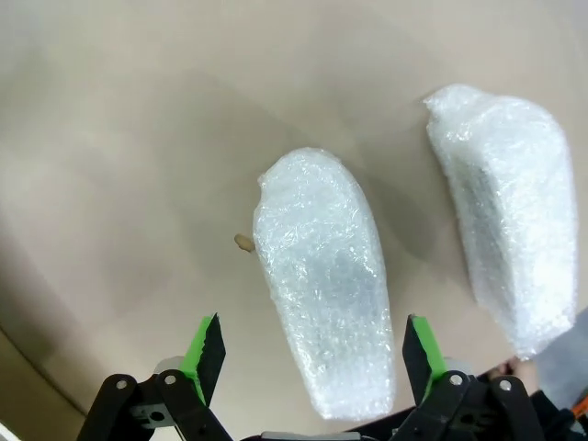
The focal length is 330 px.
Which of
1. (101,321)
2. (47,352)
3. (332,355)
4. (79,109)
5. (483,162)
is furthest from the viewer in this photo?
(47,352)

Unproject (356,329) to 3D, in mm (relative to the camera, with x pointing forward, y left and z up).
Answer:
(157, -31, -50)

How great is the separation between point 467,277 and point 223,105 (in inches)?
8.53

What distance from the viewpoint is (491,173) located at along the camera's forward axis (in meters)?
0.132

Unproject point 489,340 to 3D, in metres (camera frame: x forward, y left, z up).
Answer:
(0.262, -0.183, -0.105)

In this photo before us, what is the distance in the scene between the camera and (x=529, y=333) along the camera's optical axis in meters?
0.164

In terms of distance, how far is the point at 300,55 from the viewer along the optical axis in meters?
0.180

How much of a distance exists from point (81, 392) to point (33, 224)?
219mm

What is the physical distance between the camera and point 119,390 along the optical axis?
8.4cm

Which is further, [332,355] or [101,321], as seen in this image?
[101,321]

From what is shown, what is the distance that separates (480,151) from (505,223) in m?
0.038

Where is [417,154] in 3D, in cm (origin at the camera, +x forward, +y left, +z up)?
(20.1, -8.0, 4.7)

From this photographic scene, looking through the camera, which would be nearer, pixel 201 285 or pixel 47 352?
pixel 201 285

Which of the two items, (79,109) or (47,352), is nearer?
(79,109)

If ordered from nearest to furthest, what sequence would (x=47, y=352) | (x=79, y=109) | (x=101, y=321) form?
(x=79, y=109) → (x=101, y=321) → (x=47, y=352)

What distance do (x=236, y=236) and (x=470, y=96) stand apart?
0.564 feet

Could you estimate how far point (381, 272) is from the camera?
14.8cm

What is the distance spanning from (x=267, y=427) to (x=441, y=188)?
11.31 inches

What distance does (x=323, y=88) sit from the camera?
0.613ft

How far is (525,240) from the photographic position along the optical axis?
0.456 ft

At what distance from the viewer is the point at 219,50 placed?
0.585 ft

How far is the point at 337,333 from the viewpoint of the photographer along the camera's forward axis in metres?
0.159

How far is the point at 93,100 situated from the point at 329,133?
0.163 metres
